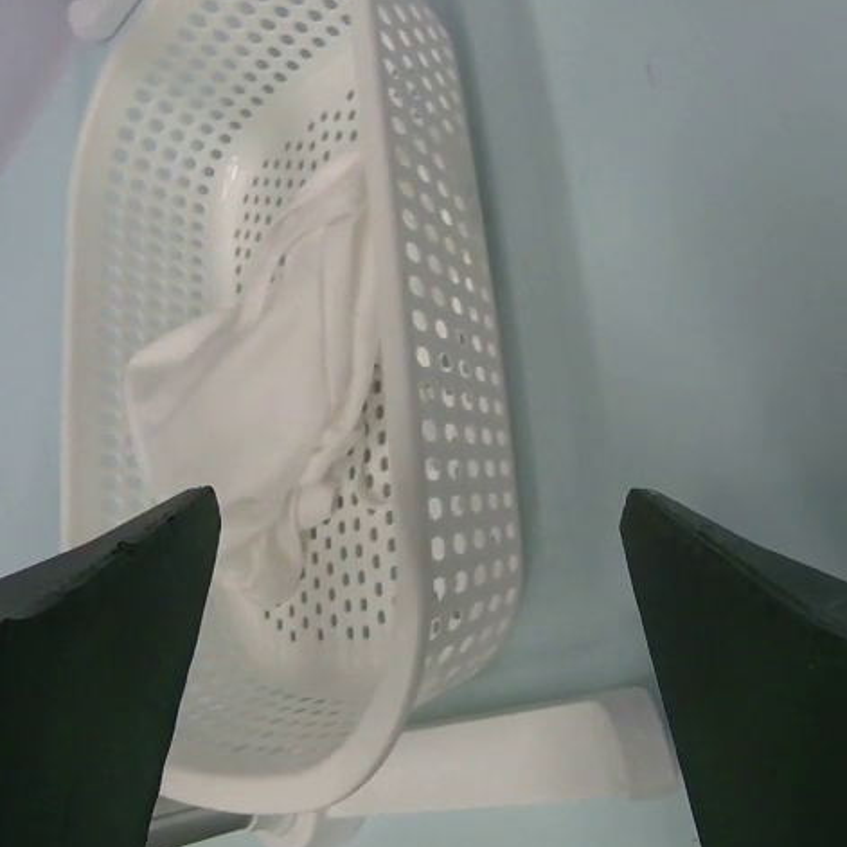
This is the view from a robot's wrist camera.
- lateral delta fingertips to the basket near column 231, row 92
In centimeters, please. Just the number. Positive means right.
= -10.5
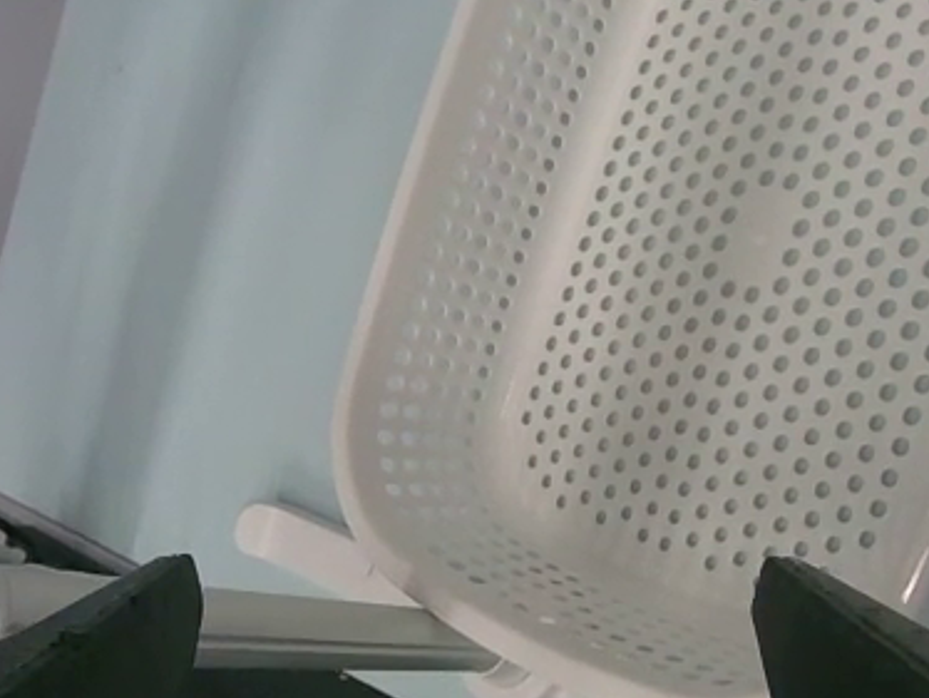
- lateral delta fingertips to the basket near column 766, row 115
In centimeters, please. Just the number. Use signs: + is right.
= 11.8
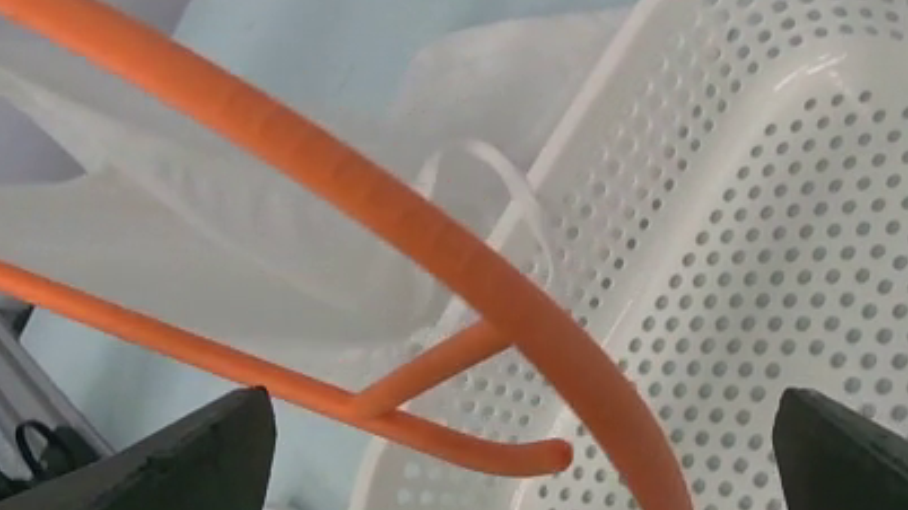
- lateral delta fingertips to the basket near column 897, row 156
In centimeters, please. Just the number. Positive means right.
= 15.9
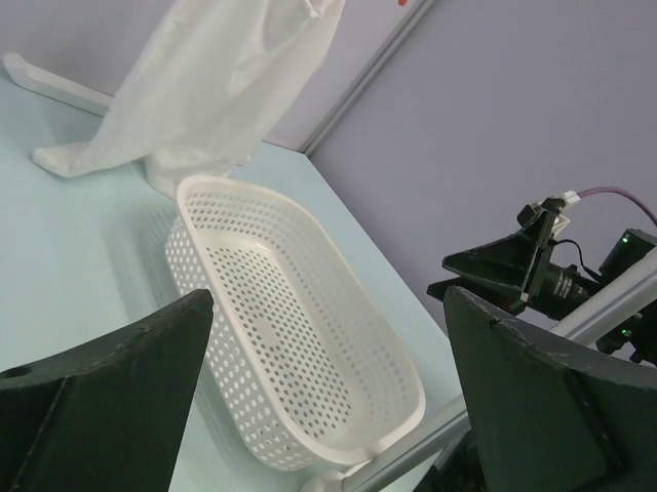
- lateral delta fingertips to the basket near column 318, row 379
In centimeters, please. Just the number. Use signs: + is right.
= -1.4
